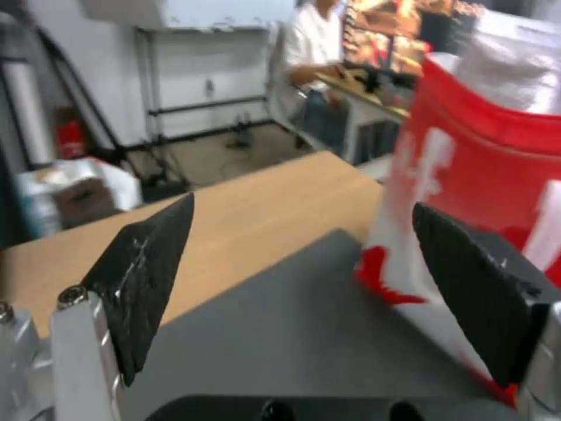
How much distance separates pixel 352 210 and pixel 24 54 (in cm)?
166.4

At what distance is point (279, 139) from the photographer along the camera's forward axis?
3300mm

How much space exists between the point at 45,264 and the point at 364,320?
0.536 metres

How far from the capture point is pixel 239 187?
2.327 ft

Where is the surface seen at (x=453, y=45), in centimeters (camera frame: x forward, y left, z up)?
(130.2, -80.0, 58.0)

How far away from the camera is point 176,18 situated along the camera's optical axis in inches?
93.63

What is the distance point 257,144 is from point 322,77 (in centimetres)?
152.7

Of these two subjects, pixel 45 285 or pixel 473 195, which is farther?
pixel 45 285

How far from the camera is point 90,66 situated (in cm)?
239.5

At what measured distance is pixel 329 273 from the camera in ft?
1.720

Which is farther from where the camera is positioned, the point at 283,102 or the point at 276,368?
the point at 283,102

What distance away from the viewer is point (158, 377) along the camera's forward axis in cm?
35.7

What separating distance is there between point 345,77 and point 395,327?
145.5cm

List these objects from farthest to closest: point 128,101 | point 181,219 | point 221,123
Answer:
1. point 221,123
2. point 128,101
3. point 181,219

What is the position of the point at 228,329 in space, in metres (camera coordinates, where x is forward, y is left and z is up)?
(0.418, 0.076, -0.129)

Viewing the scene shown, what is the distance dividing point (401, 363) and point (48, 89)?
9.113 feet

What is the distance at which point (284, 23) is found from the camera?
2.095 meters

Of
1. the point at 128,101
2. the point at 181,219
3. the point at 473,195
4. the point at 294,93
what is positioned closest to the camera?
the point at 181,219

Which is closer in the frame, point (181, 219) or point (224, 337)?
point (181, 219)

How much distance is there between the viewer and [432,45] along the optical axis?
131.4cm

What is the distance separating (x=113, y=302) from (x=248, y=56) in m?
3.340

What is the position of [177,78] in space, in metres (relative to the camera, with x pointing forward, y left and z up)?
(2.773, 1.008, 0.989)

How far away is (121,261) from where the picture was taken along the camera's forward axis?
0.086 m
